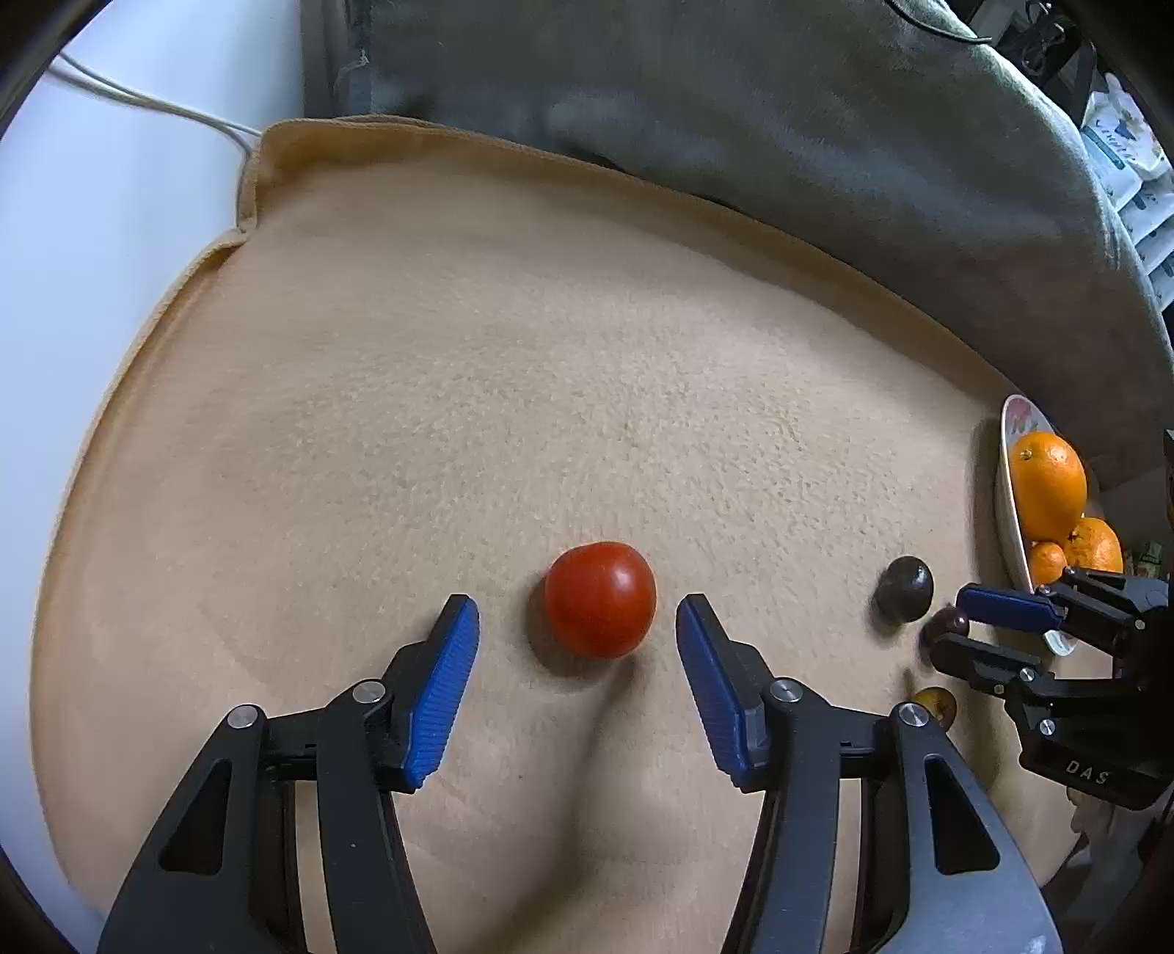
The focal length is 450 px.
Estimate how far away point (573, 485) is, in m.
0.146
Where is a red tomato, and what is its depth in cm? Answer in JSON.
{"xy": [601, 588], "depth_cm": 11.4}
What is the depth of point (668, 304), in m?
0.181
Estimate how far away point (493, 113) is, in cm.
16.8
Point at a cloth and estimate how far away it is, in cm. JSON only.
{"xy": [454, 359], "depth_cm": 15.3}
